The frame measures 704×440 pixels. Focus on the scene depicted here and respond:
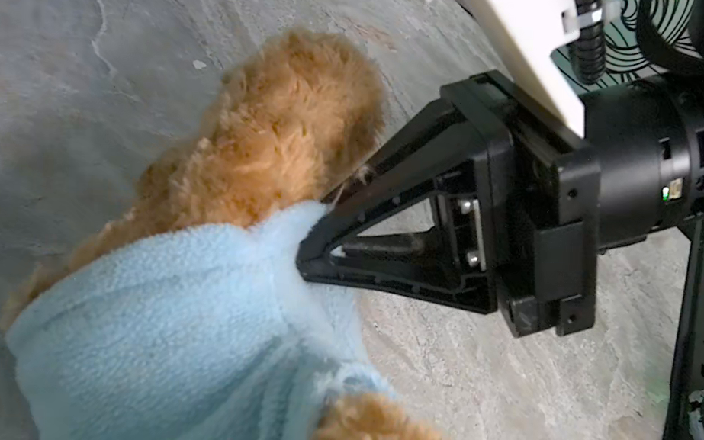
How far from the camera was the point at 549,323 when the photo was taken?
17.0 centimetres

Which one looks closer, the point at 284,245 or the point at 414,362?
the point at 284,245

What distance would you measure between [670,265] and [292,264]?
0.506 meters

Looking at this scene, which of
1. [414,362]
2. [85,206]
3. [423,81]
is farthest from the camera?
[423,81]

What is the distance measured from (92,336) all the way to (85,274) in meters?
0.017

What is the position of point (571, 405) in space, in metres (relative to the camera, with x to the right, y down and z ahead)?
(0.172, 0.136, 0.368)

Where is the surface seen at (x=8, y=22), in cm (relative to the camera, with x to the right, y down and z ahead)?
(-19.3, -10.1, 34.6)

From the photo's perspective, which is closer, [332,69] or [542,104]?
[542,104]

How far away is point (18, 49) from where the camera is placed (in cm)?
33.9

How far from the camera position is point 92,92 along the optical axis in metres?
0.343

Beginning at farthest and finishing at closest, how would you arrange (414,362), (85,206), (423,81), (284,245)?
(423,81) > (414,362) > (85,206) > (284,245)

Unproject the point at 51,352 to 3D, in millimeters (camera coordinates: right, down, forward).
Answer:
(-79, 34, 146)

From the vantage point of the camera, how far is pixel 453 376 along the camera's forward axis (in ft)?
1.112

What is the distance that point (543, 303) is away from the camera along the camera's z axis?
0.167 meters

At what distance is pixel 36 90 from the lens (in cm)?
32.9

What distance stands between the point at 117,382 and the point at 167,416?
0.016 m

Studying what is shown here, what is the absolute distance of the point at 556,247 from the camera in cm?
15.5

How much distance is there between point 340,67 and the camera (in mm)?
216

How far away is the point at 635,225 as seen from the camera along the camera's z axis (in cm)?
18.2

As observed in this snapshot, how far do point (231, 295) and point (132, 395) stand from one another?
35mm

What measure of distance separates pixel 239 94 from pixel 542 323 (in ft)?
0.440

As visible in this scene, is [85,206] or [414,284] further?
[85,206]

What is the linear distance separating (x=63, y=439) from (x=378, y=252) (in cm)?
11.3
